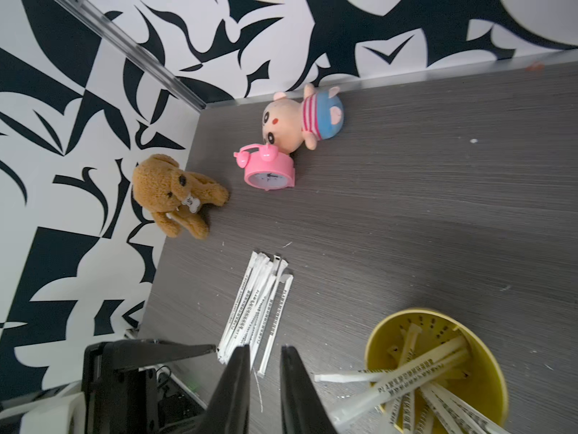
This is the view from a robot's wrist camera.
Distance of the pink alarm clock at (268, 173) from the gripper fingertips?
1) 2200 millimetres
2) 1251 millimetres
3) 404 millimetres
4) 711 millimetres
3)
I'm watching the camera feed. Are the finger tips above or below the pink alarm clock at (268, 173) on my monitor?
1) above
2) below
2)
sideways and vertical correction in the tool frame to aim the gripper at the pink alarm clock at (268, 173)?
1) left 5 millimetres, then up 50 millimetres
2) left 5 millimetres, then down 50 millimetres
2)
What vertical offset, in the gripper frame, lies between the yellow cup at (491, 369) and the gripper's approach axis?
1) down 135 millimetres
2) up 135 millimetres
1)
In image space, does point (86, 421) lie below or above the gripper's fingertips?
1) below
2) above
1)
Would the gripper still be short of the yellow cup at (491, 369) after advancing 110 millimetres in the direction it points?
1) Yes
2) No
2)
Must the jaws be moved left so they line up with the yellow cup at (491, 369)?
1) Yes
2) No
2)
